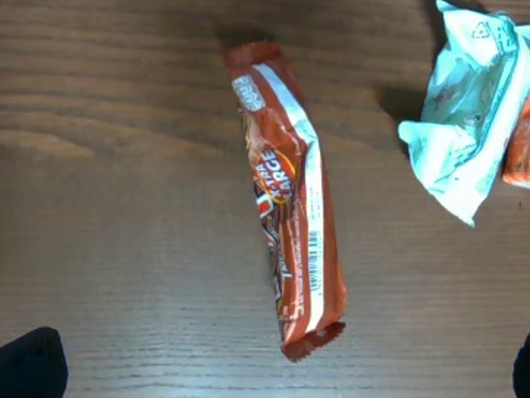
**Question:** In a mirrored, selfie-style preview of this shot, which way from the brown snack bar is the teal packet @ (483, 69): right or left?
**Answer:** left

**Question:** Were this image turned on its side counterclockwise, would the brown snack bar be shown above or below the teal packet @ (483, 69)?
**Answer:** below

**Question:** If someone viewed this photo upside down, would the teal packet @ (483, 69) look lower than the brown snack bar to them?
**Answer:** yes

